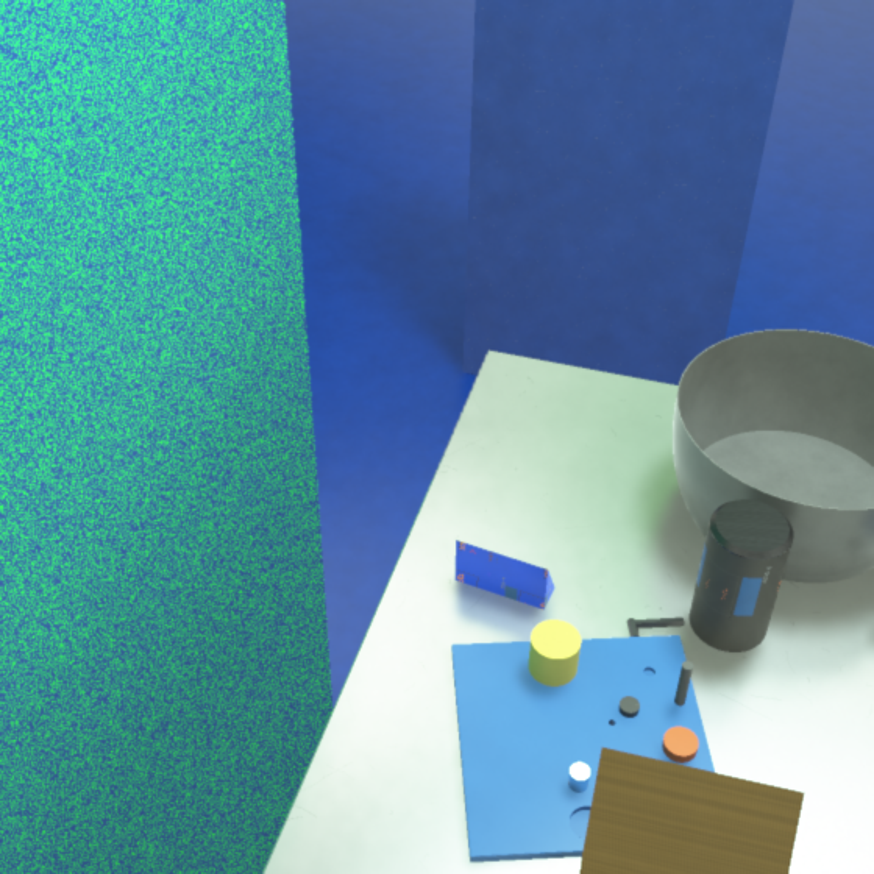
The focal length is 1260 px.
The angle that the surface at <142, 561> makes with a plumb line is 0°.
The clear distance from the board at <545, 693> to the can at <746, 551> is 1.5 cm.
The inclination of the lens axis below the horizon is 41°.
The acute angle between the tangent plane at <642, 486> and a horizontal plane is 0°.
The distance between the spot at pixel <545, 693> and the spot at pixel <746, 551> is 19.7 cm.
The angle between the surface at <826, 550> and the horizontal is 81°.
